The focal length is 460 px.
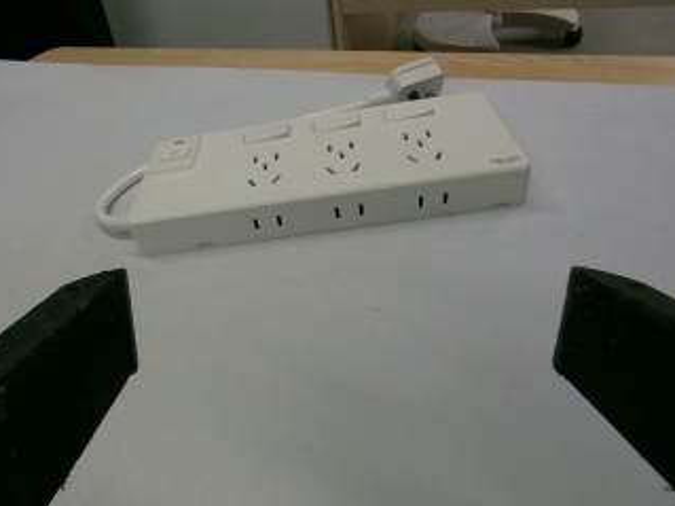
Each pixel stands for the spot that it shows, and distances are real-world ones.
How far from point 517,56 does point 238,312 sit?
14.18 inches

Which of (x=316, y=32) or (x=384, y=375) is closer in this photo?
(x=384, y=375)

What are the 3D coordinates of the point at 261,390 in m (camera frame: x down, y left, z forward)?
(0.056, 0.031, 0.185)

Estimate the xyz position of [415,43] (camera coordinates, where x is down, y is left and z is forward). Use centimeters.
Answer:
(-83.0, -30.7, 184.5)

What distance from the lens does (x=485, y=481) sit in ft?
0.504

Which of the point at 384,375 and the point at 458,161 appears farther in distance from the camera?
the point at 458,161

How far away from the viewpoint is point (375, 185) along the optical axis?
0.237 metres

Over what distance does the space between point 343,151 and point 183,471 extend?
179 millimetres

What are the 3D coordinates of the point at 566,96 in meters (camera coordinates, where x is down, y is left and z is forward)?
(-0.107, -0.156, 0.325)

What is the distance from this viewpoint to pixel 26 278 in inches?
9.91

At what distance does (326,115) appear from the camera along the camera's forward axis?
0.963ft

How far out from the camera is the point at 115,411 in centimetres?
18.4

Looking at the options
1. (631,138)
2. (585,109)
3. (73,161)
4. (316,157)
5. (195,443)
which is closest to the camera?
(195,443)

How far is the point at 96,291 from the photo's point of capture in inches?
3.04

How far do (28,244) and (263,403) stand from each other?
0.657 feet

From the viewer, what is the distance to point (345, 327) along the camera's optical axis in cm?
20.4

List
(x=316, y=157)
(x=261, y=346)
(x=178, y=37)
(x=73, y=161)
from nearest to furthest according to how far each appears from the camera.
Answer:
(x=261, y=346) < (x=316, y=157) < (x=73, y=161) < (x=178, y=37)

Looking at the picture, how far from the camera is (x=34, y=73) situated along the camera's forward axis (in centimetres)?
51.0

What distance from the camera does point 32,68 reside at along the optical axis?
20.60 inches

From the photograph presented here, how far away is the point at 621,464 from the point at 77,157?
1.256 ft

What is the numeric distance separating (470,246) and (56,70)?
0.521 m

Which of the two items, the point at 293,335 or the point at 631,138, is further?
the point at 631,138

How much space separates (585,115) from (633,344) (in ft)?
0.891
